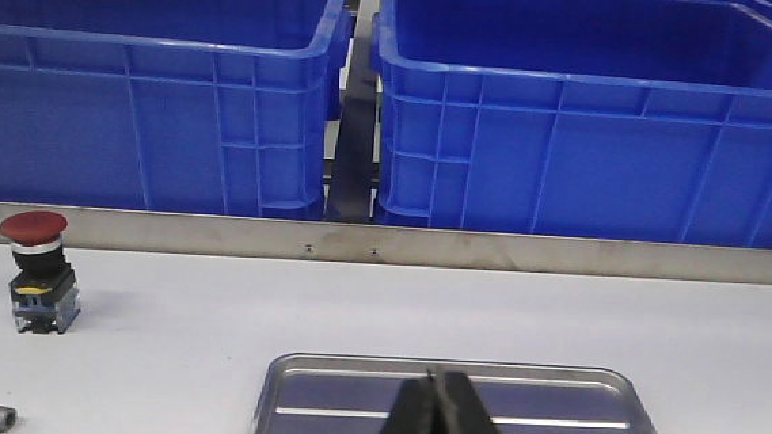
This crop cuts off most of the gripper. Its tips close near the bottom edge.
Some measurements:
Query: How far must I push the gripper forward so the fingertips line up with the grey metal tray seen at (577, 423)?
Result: 25.2 centimeters.
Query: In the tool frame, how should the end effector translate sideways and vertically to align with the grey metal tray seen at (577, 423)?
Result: It's 9.0 centimeters right and 17.8 centimeters down.
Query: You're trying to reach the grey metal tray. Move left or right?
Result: Right for the grey metal tray.
